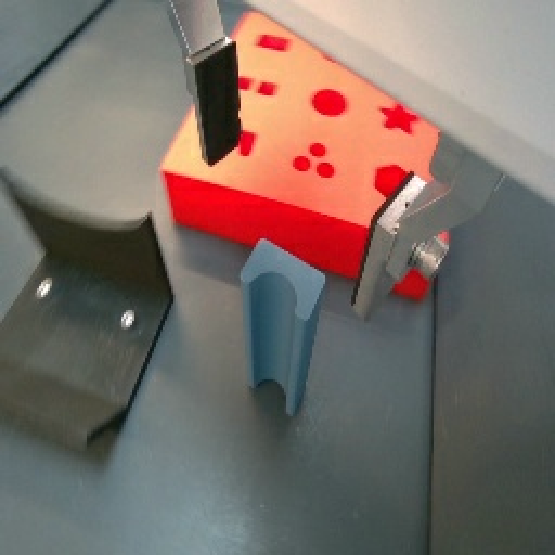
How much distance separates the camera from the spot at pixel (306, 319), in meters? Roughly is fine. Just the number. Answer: 0.16
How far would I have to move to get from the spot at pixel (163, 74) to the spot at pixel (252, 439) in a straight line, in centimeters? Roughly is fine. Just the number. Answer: 37
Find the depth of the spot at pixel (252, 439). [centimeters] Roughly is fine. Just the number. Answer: 23
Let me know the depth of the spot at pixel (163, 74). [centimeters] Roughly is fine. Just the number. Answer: 43
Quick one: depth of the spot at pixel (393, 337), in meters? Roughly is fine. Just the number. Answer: 0.27
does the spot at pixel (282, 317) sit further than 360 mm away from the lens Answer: no
